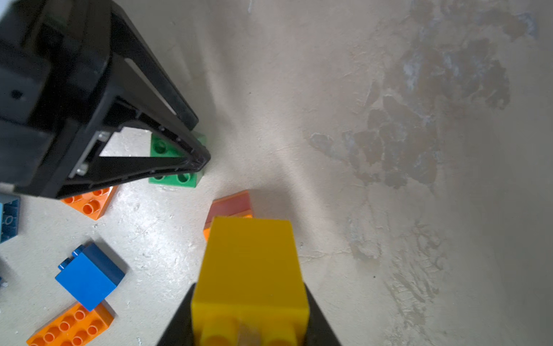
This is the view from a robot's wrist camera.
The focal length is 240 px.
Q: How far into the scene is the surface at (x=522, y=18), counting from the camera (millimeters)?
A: 223 millimeters
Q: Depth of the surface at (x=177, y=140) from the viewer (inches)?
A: 5.4 inches
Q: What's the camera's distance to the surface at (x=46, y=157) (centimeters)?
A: 8.9 centimeters
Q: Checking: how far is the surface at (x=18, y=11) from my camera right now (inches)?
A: 2.6 inches
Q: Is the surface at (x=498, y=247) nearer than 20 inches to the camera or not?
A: yes
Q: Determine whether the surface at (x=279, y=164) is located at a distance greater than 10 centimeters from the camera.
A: yes
